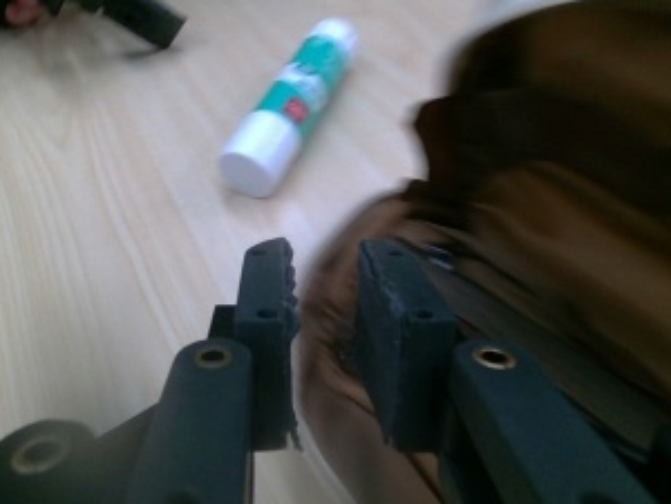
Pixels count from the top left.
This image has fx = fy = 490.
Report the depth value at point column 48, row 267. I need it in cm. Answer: The depth is 19.2 cm.
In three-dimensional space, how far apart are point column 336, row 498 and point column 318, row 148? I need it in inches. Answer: Approximately 5.8 in.
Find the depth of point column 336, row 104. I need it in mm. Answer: About 240 mm.
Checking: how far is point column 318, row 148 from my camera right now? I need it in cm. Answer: That's 22.3 cm.
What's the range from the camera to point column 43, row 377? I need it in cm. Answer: It's roughly 16.5 cm from the lens.
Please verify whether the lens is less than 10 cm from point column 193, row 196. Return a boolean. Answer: false
